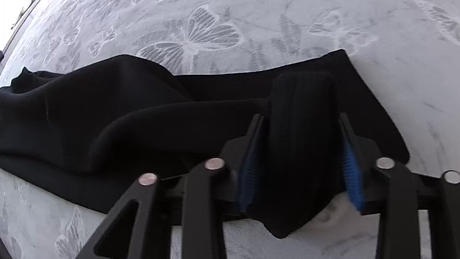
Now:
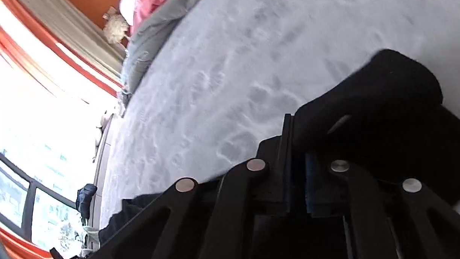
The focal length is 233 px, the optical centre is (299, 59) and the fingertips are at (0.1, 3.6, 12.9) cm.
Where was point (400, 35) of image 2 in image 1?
[358, 27]
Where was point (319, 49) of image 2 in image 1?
[279, 5]
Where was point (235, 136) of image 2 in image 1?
[163, 44]
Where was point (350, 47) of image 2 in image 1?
[309, 16]
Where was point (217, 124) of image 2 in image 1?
[150, 27]
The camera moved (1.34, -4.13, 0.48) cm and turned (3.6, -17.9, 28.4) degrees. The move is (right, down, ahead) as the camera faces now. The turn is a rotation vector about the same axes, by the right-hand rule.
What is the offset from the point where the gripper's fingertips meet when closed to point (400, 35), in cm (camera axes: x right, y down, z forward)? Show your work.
Same point in image 1: (358, 27)
Lens distortion: small
Corrected for the turn = (358, 27) rotated by (-3.6, 17.9, -28.4) degrees = (418, -8)
Shift in y = -8 - 35 = -43 px
Pixels from centre = -8 - 59 = -67 px
Depth = (focal length * move down - pixels from centre * move ahead) / shift = (233 * (-4.13) - (-67) * 0.48) / (-43) = (-962.29 - (-32.16)) / (-43) = -930.13 / (-43) = 21.6 cm
Right of the camera ~ 10.1 cm
Down from the camera ~ -2.4 cm
From the fingertips = (right, down, depth) - fingertips = (10.1, -2.4, 21.6) - (0.1, 3.6, 12.9) = (10.0, -6.0, 8.7) cm
Would closing now pinch that exact spot? no
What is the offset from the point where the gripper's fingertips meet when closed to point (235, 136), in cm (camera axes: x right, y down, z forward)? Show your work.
Same point in image 1: (163, 44)
Lens distortion: large, but it has little effect on this depth
Corrected for the turn = (163, 44) rotated by (-3.6, 17.9, -28.4) degrees = (256, 102)
Shift in y = 102 - 136 = -34 px
Pixels from centre = 102 - 59 = 43 px
Depth = (focal length * move down - pixels from centre * move ahead) / shift = (233 * (-4.13) - 43 * 0.48) / (-34) = (-962.29 - 20.64) / (-34) = -982.93 / (-34) = 28.9 cm
Right of the camera ~ -8.5 cm
Down from the camera ~ 10.3 cm
From the fingertips = (right, down, depth) - fingertips = (-8.5, 10.3, 28.9) - (0.1, 3.6, 12.9) = (-8.6, 6.7, 16.0) cm
Would closing now pinch that exact spot? no
